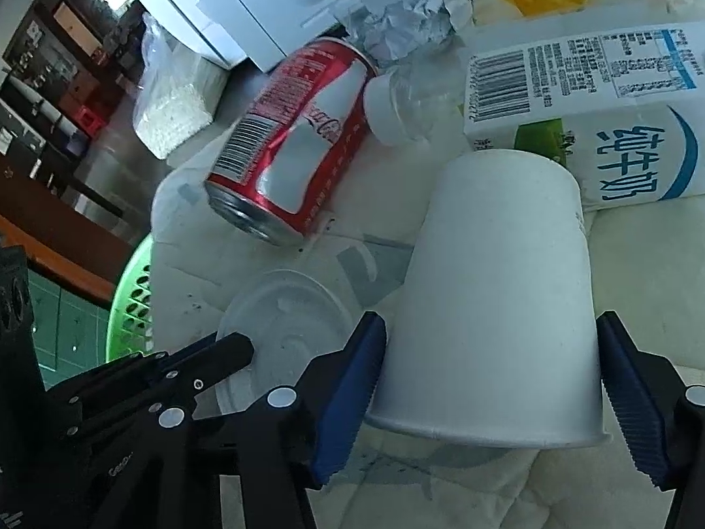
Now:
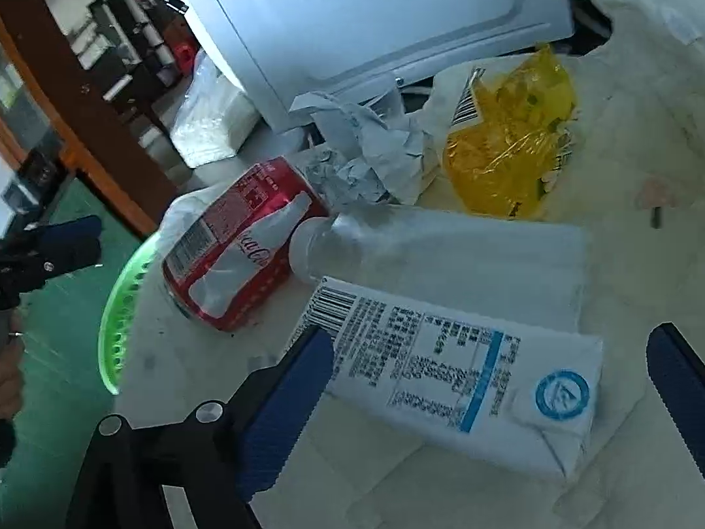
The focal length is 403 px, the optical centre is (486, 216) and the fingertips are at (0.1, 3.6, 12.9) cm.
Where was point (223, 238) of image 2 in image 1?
[285, 119]
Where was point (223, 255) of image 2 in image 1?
[290, 134]
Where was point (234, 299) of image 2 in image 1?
[309, 186]
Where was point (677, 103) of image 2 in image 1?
out of view
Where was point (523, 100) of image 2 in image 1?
out of view
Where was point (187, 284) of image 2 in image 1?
[253, 179]
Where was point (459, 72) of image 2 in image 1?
out of view
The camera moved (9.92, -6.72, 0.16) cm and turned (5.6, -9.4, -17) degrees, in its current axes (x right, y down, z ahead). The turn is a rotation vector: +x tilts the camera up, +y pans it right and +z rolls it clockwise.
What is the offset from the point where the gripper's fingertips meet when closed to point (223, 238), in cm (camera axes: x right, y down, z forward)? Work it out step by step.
Match in image 1: (285, 119)
Lens distortion: too large to triangulate
Depth by eye ~ 20.0 cm
Right of the camera ~ -15.5 cm
Down from the camera ~ 1.3 cm
From the fingertips = (right, down, depth) - fingertips = (-15.5, 1.3, 20.0) - (0.1, 3.6, 12.9) = (-15.6, -2.3, 7.1) cm
Would closing now pinch that exact spot? no
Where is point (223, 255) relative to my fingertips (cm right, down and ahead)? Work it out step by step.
Match in image 1: (290, 134)
Lens distortion: too large to triangulate
Depth by eye ~ 19.8 cm
Right of the camera ~ -15.3 cm
Down from the camera ~ 2.2 cm
From the fingertips = (right, down, depth) - fingertips = (-15.3, 2.2, 19.8) - (0.1, 3.6, 12.9) = (-15.4, -1.4, 6.9) cm
Would closing now pinch that exact spot? no
